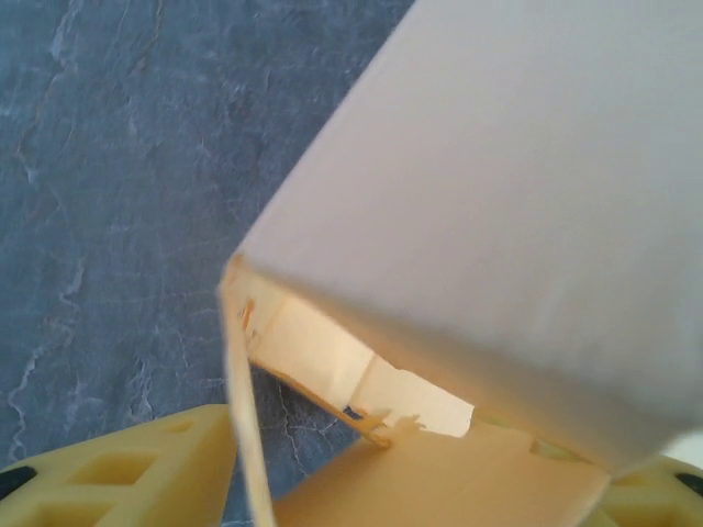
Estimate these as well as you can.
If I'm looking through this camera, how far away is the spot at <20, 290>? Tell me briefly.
Looks like 5.6 inches.
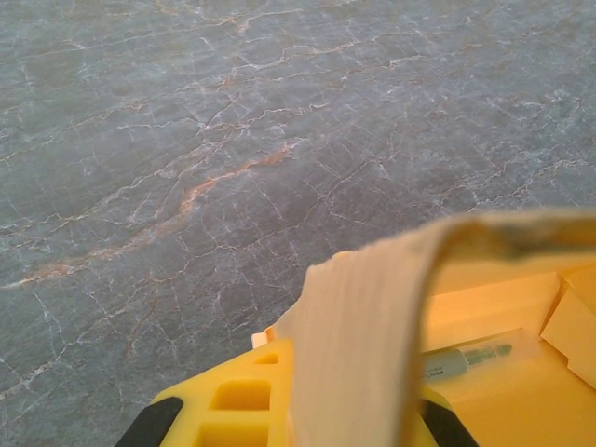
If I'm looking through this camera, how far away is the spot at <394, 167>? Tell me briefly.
Looks like 9.7 inches.
